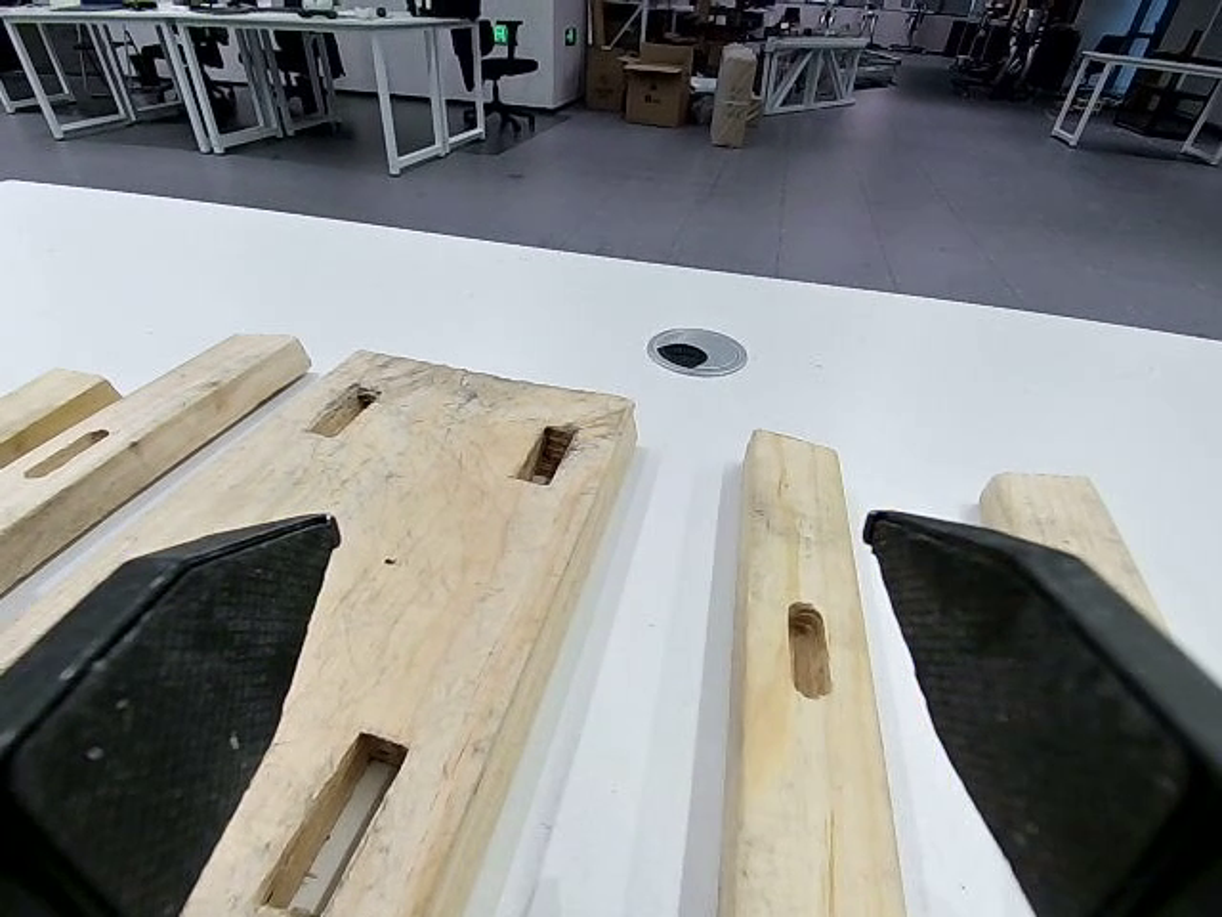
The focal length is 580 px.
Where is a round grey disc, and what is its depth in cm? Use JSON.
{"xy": [694, 352], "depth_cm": 34.4}
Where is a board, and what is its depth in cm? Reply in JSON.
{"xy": [808, 839], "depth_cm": 12.9}
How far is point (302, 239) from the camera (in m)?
0.462
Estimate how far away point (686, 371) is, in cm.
32.8
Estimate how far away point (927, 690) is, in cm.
8.1
